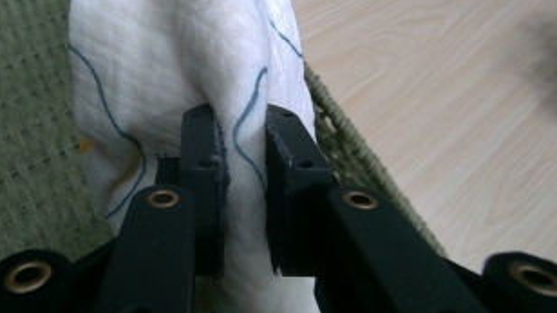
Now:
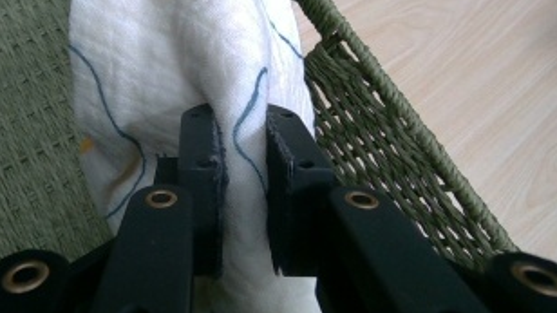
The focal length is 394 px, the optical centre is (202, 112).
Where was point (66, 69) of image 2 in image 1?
[42, 94]
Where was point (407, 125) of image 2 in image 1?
[354, 149]
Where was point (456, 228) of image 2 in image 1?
hidden
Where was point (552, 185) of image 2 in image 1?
[511, 203]
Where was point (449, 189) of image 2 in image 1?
hidden
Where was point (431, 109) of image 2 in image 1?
[396, 131]
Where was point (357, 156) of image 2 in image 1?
hidden
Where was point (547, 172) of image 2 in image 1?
[506, 191]
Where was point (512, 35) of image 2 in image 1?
[474, 60]
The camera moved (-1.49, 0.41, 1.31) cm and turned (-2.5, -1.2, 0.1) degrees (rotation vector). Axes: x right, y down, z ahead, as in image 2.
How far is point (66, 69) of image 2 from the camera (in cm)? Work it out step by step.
Match in image 1: (42, 94)
Lens distortion: small
Without the rotation = (42, 94) rotated by (2.5, 1.2, -0.1) degrees = (51, 77)
Disparity in x = 51 − 66 = -15 px
Pixels from centre = 51 − 202 = -151 px
Depth = (focal length × move right − pixels from centre × move ahead) / disparity = (394 × (-1.49) − (-151) × 1.31) / (-15) = (-587.06 − (-197.81)) / (-15) = -389.25 / (-15) = 25.9 cm
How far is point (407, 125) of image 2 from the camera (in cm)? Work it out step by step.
Match in image 1: (354, 149)
Lens distortion: small
Without the rotation = (354, 149) rotated by (2.5, 1.2, -0.1) degrees = (363, 132)
Disparity in x = 363 − 407 = -44 px
Pixels from centre = 363 − 202 = 161 px
Depth = (focal length × move right − pixels from centre × move ahead) / disparity = (394 × (-1.49) − 161 × 1.31) / (-44) = (-587.06 − 210.91) / (-44) = -797.97 / (-44) = 18.1 cm
